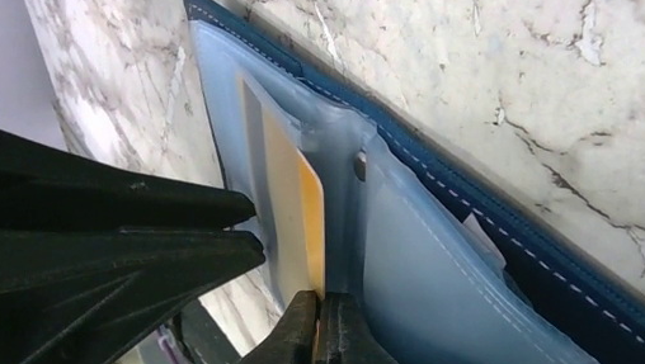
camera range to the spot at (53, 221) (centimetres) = 16.8
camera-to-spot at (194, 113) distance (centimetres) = 23.0
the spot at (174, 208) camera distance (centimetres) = 17.5
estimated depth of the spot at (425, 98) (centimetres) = 10.6
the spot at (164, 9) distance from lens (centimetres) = 22.0
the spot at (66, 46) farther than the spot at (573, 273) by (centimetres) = 37.8
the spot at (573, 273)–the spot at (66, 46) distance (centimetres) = 46.6
